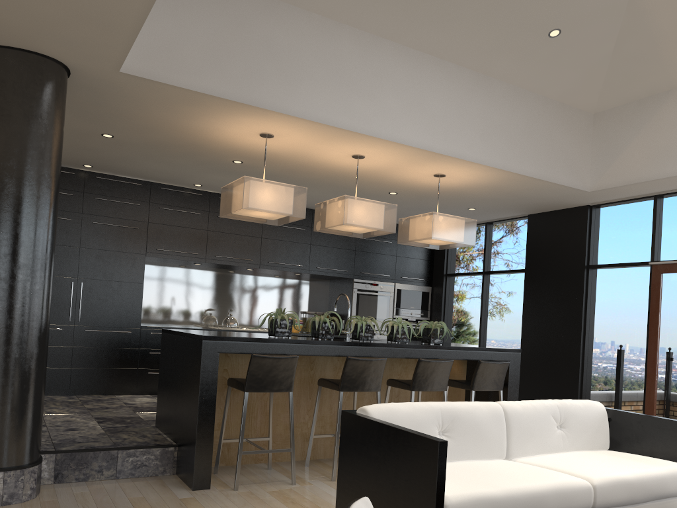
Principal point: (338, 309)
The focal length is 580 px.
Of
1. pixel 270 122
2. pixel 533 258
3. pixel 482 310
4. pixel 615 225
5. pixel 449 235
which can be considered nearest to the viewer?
pixel 270 122

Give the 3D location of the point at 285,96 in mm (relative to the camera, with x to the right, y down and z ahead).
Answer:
(-395, -1581, 4333)

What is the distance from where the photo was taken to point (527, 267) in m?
7.40

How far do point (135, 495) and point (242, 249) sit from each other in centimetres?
411

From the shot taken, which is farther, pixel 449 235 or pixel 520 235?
pixel 520 235

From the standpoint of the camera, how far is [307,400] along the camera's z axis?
5092mm

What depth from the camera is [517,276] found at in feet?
25.1

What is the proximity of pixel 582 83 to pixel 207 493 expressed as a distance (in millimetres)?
4962

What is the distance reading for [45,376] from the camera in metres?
3.74

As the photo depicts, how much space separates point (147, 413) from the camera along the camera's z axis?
5638 mm

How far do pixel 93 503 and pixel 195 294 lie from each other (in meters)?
4.45

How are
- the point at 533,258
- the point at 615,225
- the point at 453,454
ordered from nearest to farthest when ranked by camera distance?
the point at 453,454 → the point at 615,225 → the point at 533,258

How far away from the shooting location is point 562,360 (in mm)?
6849

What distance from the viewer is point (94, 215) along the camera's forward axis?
657 centimetres

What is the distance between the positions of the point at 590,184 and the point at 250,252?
4048mm

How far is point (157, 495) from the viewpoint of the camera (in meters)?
3.87

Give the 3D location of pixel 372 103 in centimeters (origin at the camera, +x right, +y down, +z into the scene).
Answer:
(28, -167, 472)

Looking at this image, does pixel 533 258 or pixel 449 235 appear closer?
pixel 449 235

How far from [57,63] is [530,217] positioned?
5.64 m

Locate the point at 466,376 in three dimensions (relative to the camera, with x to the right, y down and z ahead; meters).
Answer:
(1.32, 0.69, 6.01)

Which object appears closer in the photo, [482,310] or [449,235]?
[449,235]

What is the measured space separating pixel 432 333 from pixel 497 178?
174cm

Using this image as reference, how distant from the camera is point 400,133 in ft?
15.9
